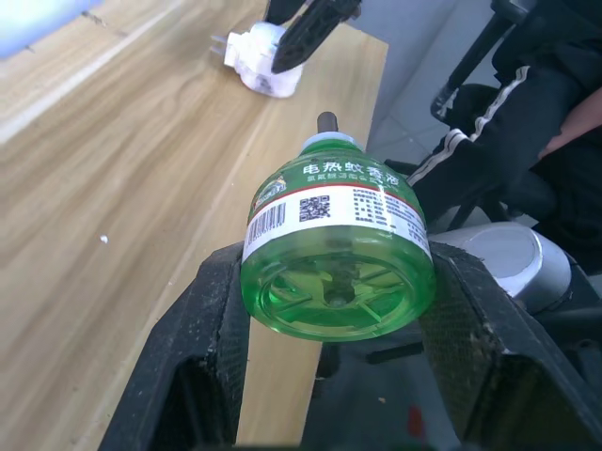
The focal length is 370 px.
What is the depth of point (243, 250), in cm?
8.2
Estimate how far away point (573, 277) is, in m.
0.30
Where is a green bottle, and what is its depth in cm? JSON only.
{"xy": [337, 268], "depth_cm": 7.3}
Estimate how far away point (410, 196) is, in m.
0.08
